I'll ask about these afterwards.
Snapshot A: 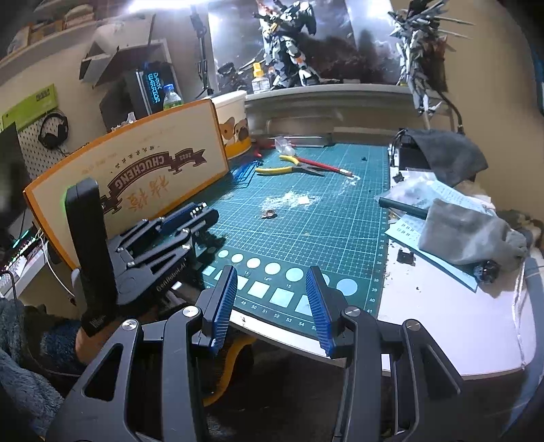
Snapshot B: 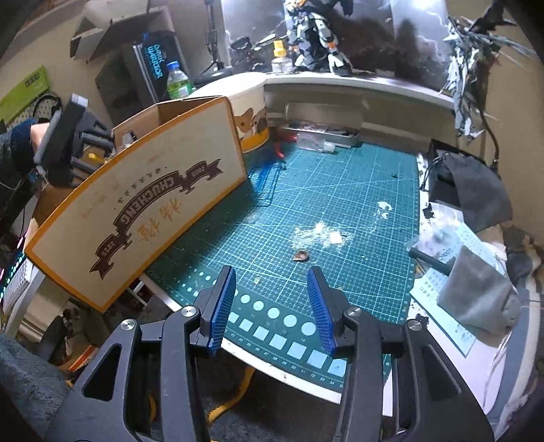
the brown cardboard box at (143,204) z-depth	8.8 in
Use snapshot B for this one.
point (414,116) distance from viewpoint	14.0 in
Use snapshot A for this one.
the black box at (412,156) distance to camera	10.4 in
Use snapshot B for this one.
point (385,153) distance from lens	14.4 in
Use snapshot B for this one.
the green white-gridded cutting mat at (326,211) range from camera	11.2 in
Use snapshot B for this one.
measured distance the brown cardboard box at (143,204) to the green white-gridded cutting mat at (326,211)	9.5 in
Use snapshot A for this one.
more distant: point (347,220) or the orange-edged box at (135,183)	The orange-edged box at (135,183)
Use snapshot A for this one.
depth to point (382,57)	13.2 in
